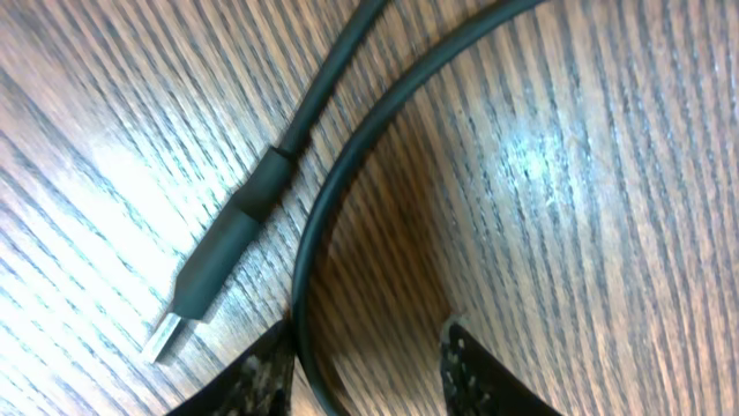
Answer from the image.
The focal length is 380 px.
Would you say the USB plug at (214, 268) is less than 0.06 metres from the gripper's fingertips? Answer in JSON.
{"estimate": true}
